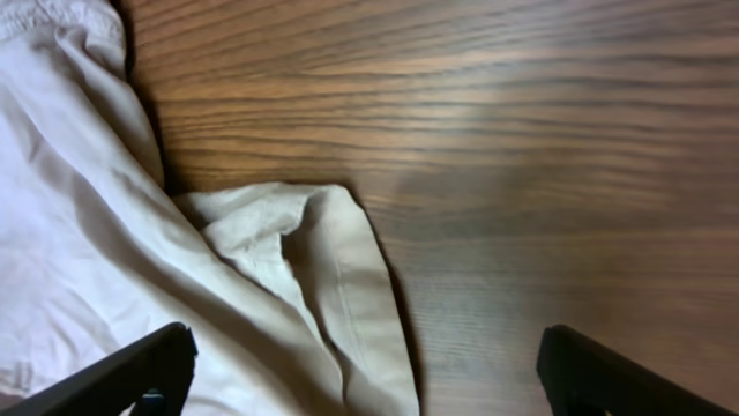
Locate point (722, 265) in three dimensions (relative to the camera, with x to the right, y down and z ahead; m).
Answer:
(0.152, 0.025, 0.159)

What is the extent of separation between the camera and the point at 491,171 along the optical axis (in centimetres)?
18.1

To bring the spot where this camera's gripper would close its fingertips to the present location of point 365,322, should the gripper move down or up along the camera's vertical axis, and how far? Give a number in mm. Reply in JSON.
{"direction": "down", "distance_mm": 34}

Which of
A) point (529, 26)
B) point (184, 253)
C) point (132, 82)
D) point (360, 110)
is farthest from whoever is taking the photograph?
point (132, 82)

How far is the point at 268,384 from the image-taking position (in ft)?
0.70

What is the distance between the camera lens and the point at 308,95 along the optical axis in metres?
0.20

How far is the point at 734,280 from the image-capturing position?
15.9 centimetres

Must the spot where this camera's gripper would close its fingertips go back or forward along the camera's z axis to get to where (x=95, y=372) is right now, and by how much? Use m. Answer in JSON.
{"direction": "back", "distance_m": 0.029}

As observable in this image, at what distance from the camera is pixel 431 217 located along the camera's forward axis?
0.20 metres

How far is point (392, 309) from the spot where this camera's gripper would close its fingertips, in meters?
0.12

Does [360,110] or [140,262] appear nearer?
[360,110]

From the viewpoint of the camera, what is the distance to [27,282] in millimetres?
298

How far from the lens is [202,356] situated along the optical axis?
0.22 metres

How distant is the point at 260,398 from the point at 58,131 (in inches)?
7.87

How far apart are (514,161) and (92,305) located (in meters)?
0.30

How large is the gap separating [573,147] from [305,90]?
13.5 centimetres

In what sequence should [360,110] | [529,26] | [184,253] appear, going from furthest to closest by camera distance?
[184,253], [360,110], [529,26]

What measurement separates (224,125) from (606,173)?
203 millimetres

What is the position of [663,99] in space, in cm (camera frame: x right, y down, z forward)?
(12.1, -4.3, 15.1)

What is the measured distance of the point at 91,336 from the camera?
0.934 ft

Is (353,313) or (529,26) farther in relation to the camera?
(353,313)

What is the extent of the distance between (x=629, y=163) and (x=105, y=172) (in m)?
0.28

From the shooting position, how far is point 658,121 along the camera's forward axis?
0.15 m

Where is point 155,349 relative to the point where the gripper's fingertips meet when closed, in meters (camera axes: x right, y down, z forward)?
(-0.044, -0.005, -0.017)

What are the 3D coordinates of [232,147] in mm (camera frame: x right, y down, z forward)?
(-81, -36, 226)

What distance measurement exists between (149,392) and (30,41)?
0.27 metres

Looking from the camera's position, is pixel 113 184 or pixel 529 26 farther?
pixel 113 184
